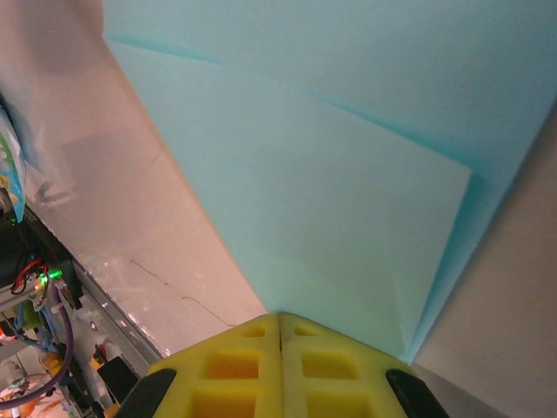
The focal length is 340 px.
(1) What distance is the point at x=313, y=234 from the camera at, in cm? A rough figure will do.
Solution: 7 cm.
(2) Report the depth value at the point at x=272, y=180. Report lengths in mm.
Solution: 75 mm.
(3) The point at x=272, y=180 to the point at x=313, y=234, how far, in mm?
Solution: 15 mm.
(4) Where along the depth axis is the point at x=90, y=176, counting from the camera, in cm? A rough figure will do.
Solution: 17 cm.
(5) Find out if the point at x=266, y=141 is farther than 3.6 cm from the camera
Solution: Yes.
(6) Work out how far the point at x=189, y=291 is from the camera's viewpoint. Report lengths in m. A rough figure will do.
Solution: 0.13 m.
